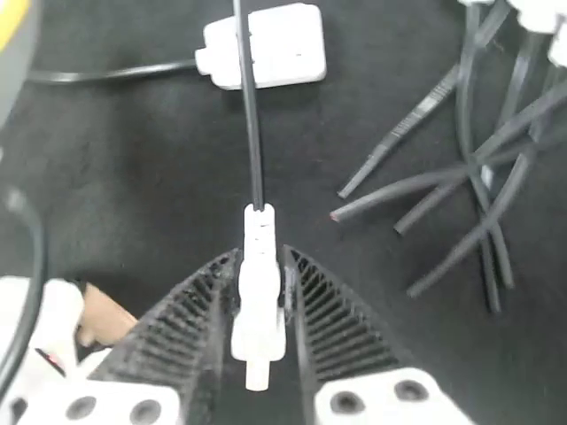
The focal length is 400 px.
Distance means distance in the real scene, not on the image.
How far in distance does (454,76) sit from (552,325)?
134 millimetres

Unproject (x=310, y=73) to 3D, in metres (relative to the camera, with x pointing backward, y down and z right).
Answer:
(-0.182, -0.060, 0.014)

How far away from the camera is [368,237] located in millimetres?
207

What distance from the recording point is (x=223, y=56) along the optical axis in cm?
18.4

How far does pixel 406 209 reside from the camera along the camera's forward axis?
203 millimetres

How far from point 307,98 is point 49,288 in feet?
0.56

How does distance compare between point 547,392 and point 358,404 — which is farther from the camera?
point 547,392

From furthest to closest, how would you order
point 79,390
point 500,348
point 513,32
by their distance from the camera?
point 500,348
point 513,32
point 79,390

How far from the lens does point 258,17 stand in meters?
0.18

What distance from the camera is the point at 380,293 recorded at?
211 millimetres

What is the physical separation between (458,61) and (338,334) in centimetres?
15.4

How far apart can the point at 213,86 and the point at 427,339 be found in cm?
17.2

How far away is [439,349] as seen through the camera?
212 millimetres

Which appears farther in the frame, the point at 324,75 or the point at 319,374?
the point at 324,75

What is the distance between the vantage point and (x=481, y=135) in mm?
193

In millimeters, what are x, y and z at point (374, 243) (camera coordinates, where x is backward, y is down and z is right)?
(-207, 19, 49)

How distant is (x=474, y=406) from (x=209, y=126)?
0.20 m

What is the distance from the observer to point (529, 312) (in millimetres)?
204

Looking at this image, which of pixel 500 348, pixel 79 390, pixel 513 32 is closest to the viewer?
pixel 79 390

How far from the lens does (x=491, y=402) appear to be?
0.700ft

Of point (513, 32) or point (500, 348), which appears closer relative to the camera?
point (513, 32)

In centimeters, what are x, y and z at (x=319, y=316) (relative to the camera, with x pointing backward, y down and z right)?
(-9.9, 2.7, 1.0)

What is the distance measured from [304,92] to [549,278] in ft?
0.50
